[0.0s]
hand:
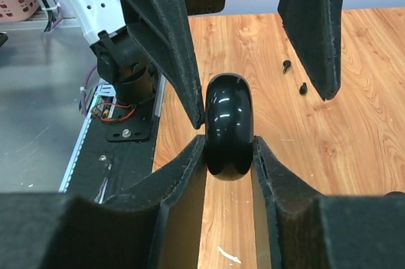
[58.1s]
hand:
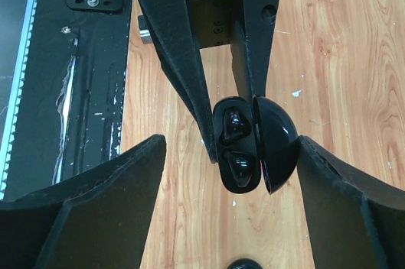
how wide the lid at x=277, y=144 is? roughly 1.8 cm
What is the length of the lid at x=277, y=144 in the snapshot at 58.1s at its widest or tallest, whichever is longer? I make the lid at x=277, y=144 in the snapshot at 58.1s about 3.8 cm.
